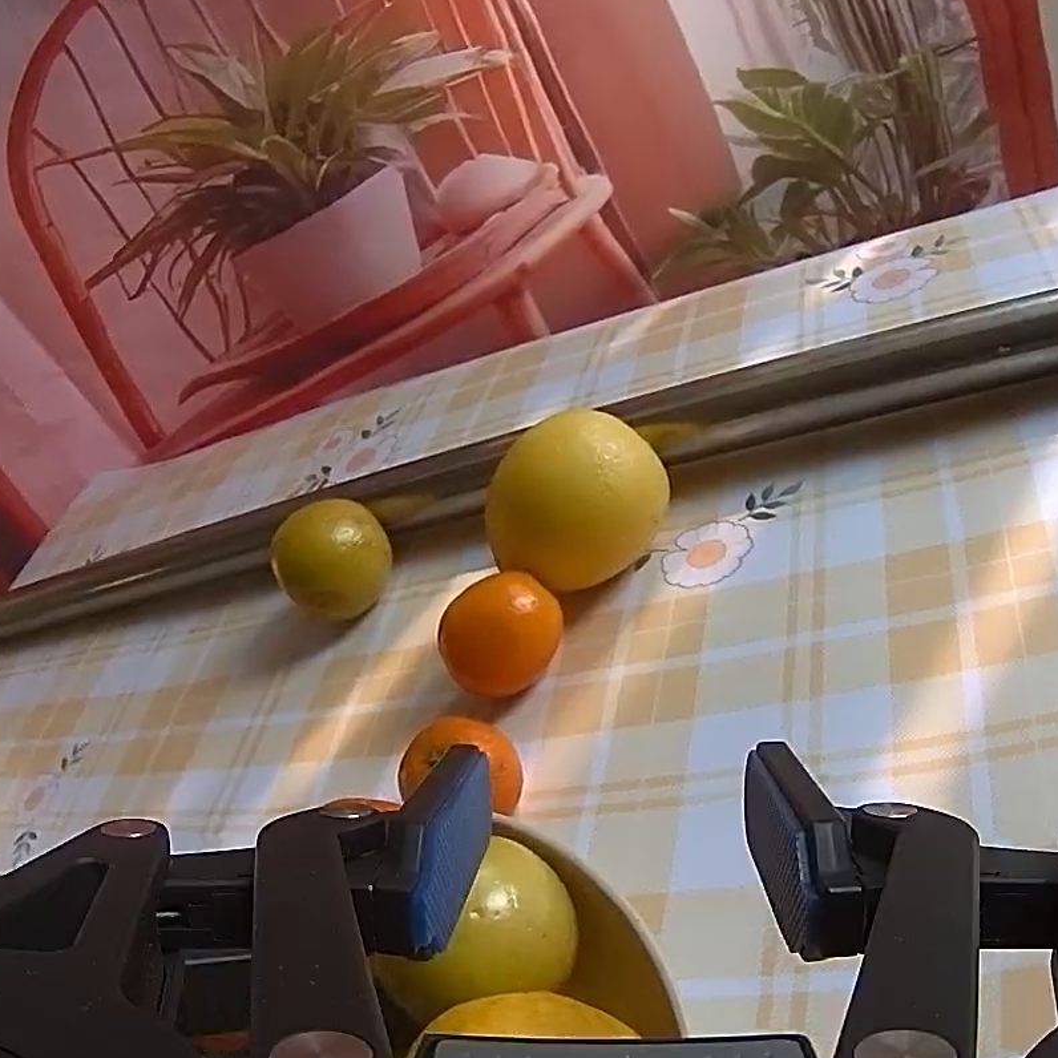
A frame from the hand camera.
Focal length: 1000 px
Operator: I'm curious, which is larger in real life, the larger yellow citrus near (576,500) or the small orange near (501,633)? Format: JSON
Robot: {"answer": "larger yellow citrus"}
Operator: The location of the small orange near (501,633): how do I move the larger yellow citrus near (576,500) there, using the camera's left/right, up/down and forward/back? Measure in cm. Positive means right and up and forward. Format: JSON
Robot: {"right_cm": -2.2, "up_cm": -4.0, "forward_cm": -1.0}
